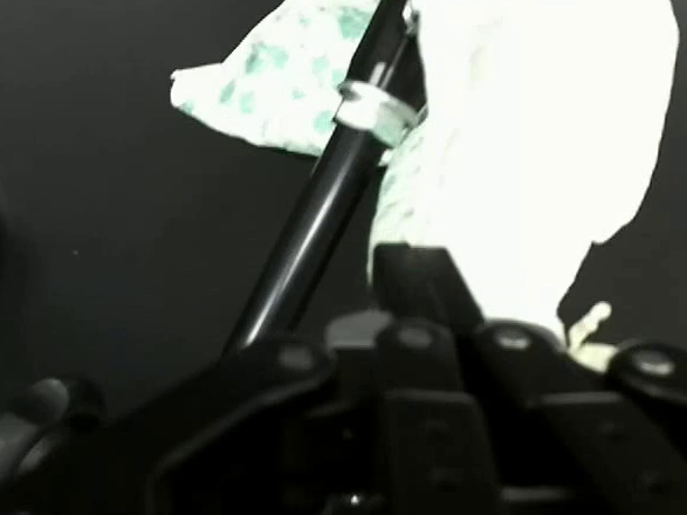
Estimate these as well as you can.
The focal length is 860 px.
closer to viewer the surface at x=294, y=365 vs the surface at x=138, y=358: the surface at x=294, y=365
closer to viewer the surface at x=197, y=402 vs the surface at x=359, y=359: the surface at x=197, y=402
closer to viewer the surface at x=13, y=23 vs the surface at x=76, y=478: the surface at x=76, y=478
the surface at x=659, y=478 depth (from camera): 4 inches
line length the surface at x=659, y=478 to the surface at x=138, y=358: 17 inches
